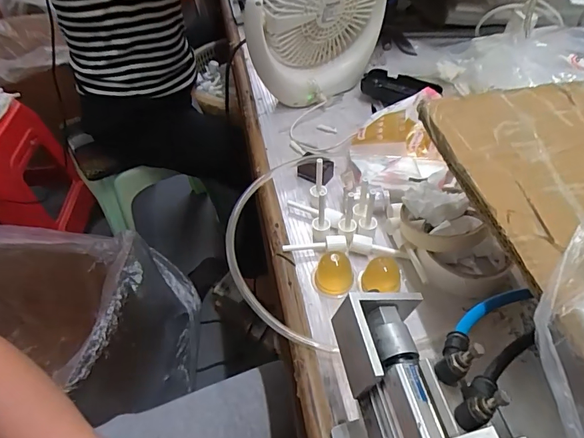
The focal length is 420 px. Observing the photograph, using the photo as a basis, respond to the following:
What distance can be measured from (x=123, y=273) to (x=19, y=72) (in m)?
0.87

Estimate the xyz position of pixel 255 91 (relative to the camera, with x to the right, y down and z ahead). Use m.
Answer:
(-0.056, -0.197, 0.651)

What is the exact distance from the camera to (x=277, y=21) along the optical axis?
1.699 ft

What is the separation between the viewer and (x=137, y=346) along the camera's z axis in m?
0.74

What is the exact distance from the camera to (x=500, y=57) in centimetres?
55.9

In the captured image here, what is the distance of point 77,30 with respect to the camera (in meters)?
0.78

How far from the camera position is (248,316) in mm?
1139

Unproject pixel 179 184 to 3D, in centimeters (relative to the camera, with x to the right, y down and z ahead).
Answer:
(-37.4, -11.4, 139.5)

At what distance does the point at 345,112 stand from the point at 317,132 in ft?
0.20

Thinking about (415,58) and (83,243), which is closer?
(415,58)

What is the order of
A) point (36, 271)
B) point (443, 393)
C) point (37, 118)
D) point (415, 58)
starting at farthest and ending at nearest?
point (37, 118), point (36, 271), point (415, 58), point (443, 393)

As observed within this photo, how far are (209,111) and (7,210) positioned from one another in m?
0.56

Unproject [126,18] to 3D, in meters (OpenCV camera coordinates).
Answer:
(-0.302, -0.365, 0.768)

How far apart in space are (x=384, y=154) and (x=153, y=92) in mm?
558

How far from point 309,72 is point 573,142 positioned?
1.197ft

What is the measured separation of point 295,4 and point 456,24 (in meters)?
0.40

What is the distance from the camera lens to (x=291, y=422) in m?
0.49

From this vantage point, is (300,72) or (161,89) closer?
(300,72)

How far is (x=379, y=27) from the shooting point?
0.60 metres

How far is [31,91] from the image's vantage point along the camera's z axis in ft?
3.88

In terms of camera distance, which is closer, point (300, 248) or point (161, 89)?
point (300, 248)

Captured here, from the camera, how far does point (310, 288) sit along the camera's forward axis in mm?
407

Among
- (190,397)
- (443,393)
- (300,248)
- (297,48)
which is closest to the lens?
(443,393)
